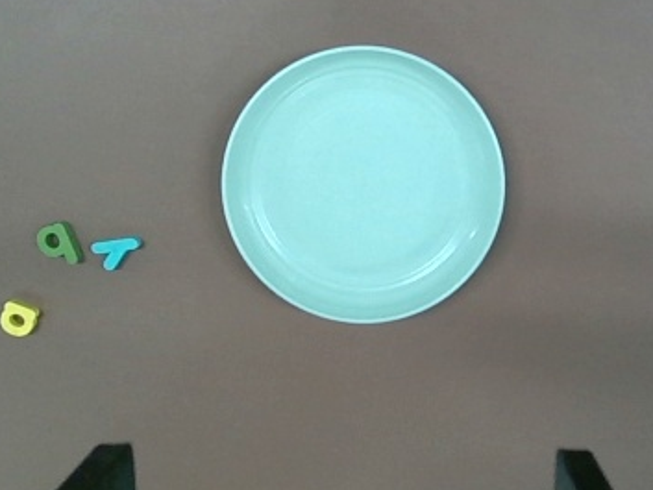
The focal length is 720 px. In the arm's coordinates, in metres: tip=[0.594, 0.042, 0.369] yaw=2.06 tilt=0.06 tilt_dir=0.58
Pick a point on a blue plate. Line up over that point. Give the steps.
Blue plate: pixel (363, 169)
Going straight down, the gripper lands at: (375, 198)
Offset right in the image ≈ -0.009 m
Offset up in the image ≈ 0.022 m
Image right, in the arm's axes = (cos(yaw), sin(yaw)) = (cos(2.06), sin(2.06)) = (-0.470, 0.883)
Image up, in the arm's axes = (-sin(yaw), cos(yaw)) = (-0.883, -0.470)
Move = offset right × image right + offset up × image up = -0.009 × (-0.470, 0.883) + 0.022 × (-0.883, -0.470) = (-0.015, -0.018) m
Target = tip + move = (0.594, 0.042) + (-0.015, -0.018) = (0.579, 0.024) m
Length of the move = √((-0.015)² + (-0.018)²) = 0.023 m
Lined up already (within 0.02 m)? 0.023 ≥ 0.02, so no
